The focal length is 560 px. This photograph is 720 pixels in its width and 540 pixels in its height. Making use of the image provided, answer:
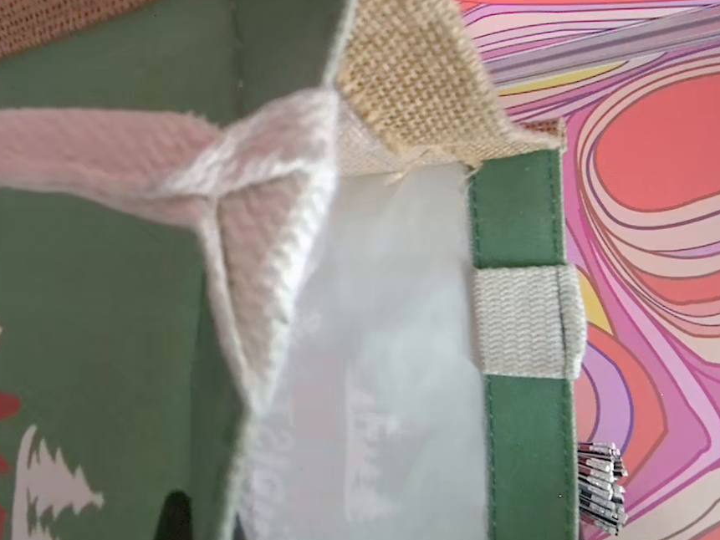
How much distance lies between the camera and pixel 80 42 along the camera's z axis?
3.86 inches

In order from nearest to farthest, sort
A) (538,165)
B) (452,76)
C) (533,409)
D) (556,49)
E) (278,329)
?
(278,329) → (452,76) → (538,165) → (533,409) → (556,49)

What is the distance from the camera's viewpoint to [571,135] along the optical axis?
92.1 centimetres

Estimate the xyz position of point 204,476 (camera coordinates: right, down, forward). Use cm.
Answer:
(-2.1, 2.6, 7.4)

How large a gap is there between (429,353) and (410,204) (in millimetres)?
59

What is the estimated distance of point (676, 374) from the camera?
84.1 cm

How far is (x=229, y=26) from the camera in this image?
8.1cm

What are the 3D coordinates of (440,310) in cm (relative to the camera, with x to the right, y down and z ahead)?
(2.9, 1.5, 25.7)

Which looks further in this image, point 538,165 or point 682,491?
point 682,491

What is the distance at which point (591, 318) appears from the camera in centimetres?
88.8

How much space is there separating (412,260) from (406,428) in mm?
65

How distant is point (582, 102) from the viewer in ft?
3.005

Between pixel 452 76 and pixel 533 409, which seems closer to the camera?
pixel 452 76

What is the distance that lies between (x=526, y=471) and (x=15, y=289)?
0.218 m

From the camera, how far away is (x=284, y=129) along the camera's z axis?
0.070m

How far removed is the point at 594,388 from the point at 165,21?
87.3cm

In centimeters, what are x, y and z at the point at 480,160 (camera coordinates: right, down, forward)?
(4.3, -4.1, 24.1)

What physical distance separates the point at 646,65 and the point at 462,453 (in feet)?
2.541

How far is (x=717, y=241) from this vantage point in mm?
831

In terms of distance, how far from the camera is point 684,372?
0.836 meters

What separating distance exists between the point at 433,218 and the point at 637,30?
0.739 metres

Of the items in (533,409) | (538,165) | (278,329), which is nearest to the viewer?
(278,329)

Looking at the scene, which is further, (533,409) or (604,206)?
(604,206)
